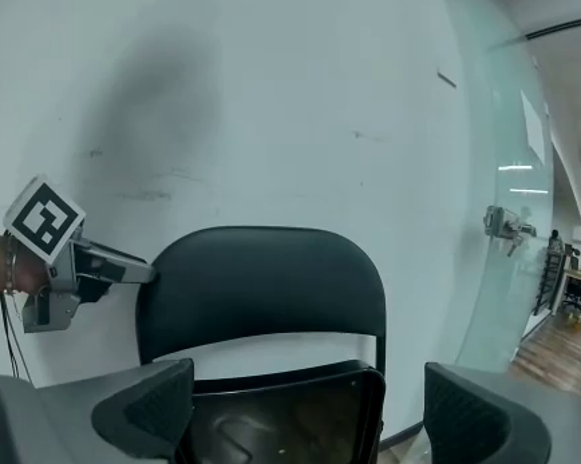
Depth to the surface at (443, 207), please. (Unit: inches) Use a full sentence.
The estimated depth of the surface at (443, 207) from the camera is 18.0 in.
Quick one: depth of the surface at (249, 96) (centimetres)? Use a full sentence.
The estimated depth of the surface at (249, 96) from the camera is 33.3 cm.
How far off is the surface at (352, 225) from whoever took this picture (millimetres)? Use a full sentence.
The depth of the surface at (352, 225) is 397 mm.
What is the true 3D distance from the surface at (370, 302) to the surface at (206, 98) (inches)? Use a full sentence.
A straight line from the surface at (370, 302) to the surface at (206, 98) would be 18.4 in long.
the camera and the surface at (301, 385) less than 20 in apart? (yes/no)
Yes
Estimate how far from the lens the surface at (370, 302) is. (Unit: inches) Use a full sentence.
The z-distance from the camera to the surface at (370, 302) is 13.5 in.
